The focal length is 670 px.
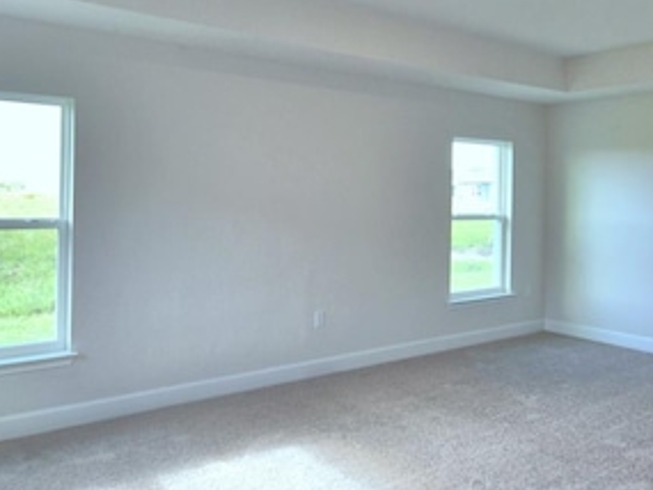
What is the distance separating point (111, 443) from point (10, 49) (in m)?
2.18

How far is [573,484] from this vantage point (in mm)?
3246

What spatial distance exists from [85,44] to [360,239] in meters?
2.43

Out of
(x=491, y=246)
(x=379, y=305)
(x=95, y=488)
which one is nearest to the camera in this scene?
(x=95, y=488)

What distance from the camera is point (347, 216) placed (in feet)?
16.7

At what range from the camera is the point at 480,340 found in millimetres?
6126

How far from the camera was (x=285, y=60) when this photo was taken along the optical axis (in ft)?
14.9

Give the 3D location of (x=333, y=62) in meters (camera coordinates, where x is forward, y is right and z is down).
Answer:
(4.54, 0.05, -1.27)

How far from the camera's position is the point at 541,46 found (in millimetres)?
5223

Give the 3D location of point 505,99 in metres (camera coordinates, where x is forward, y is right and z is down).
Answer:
(6.08, 1.65, -1.36)

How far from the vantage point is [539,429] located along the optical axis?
13.1 feet

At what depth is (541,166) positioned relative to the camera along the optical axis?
654cm

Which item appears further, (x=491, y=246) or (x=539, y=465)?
(x=491, y=246)

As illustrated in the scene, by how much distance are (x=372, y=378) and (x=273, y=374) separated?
2.40 ft

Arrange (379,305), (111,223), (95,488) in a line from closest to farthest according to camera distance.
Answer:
(95,488), (111,223), (379,305)

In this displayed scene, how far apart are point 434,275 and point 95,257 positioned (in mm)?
2891

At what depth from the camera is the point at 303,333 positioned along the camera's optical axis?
4941mm

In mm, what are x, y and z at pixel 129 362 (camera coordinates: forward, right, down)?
(4137, -1186, 697)

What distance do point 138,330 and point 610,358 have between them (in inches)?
150

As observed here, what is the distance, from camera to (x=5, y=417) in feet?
12.2

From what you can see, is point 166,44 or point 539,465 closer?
point 539,465

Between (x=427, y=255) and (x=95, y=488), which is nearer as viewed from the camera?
(x=95, y=488)

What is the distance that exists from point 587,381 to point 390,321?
1522mm
